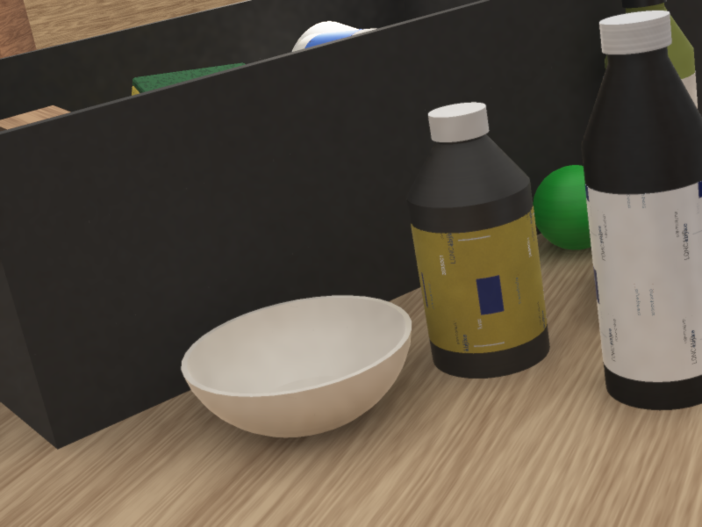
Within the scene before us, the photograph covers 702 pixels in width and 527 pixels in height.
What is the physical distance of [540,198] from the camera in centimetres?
70.3

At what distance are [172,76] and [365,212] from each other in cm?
26.8

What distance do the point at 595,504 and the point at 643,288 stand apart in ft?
0.338

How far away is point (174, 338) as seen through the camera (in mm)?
601

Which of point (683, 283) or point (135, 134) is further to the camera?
point (135, 134)

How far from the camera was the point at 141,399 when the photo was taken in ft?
1.953

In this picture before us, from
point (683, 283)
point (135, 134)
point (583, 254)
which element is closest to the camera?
point (683, 283)

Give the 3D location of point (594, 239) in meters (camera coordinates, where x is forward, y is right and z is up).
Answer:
(0.494, 0.113, 0.011)

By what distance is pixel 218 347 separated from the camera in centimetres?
58.1

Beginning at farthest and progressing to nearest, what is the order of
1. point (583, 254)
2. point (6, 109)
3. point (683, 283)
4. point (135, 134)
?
1. point (6, 109)
2. point (583, 254)
3. point (135, 134)
4. point (683, 283)

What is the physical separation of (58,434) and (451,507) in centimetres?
23.1

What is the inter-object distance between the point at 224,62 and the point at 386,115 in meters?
0.406

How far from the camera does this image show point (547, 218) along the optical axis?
2.289 feet

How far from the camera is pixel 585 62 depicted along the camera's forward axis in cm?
76.1

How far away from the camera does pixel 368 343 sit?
1.916 ft

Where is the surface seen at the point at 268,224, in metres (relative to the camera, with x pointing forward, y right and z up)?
(0.625, -0.048, 0.023)

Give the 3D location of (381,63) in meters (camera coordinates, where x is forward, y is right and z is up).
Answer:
(0.654, 0.019, 0.123)

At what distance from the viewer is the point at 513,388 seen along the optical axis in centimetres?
54.6

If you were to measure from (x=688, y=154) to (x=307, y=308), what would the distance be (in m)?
0.234

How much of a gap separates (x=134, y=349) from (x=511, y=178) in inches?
8.89

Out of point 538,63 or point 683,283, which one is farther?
point 538,63

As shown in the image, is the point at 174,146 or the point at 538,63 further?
the point at 538,63

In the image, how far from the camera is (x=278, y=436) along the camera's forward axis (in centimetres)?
52.2
